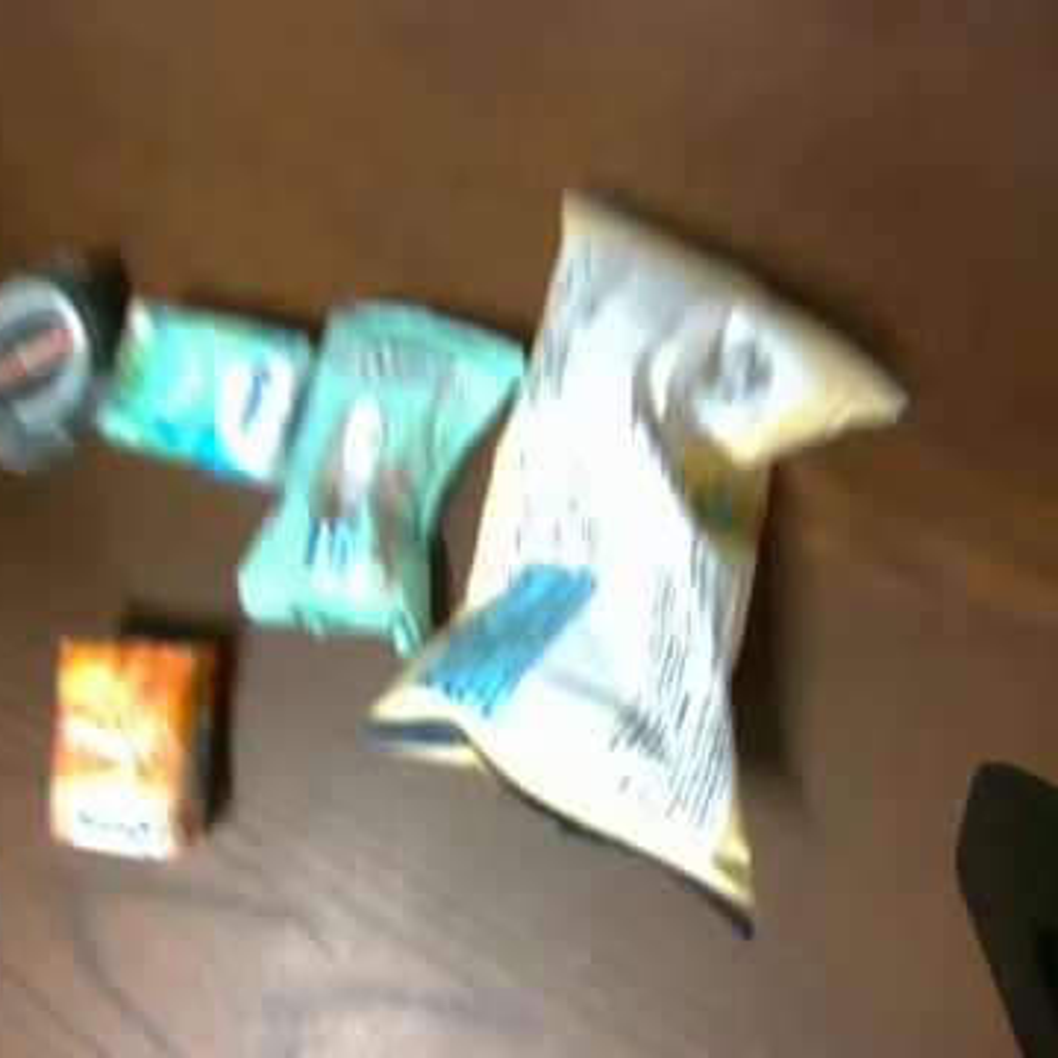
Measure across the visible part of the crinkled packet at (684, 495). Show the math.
Actual size: about 16.5 cm
Opposite edges: (561, 818), (763, 288)
Size in the image = sqrt((763 - 561)^2 + (818 - 288)^2) = 567 px
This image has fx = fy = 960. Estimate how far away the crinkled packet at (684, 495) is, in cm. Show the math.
Distance = focal length * actual size / size in the image = 960 * 16.5 / 567 = 27.9 cm
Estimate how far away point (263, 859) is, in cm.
34.9
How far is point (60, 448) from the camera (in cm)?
38.8
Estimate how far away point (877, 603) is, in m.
0.31
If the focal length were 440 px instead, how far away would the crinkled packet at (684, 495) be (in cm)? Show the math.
Distance = focal length * actual size / size in the image = 440 * 16.5 / 567 = 12.8 cm
